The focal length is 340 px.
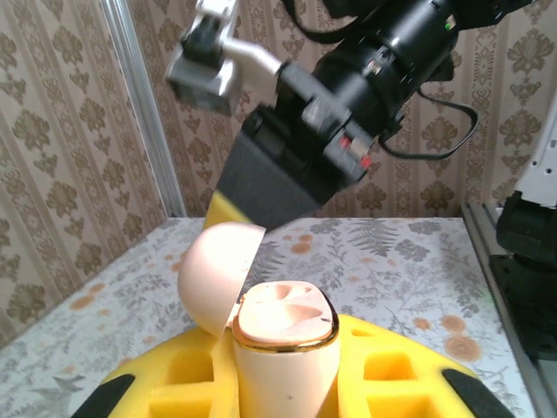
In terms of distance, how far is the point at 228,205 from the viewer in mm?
176

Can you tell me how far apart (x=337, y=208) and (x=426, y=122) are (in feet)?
0.899

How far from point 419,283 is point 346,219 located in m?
0.256

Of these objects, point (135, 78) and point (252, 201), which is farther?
point (135, 78)

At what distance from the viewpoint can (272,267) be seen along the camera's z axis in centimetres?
61.7

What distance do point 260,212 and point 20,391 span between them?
1.585 ft

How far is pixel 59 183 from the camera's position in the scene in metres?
0.653

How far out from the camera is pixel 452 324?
437 millimetres

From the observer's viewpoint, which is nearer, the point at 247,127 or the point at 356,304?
the point at 247,127

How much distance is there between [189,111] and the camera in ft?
2.729

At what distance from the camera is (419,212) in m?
0.767

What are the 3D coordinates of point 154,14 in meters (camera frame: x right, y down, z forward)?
(-0.285, -0.438, 0.754)

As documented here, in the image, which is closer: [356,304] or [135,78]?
[356,304]

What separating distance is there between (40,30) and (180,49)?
62.6 centimetres

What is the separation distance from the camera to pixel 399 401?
0.183ft

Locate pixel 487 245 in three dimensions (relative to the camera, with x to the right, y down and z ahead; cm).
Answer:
(35.6, 6.1, 58.0)

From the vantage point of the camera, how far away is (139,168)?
856 millimetres

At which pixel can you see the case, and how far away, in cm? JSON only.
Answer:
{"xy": [283, 357], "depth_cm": 5.9}
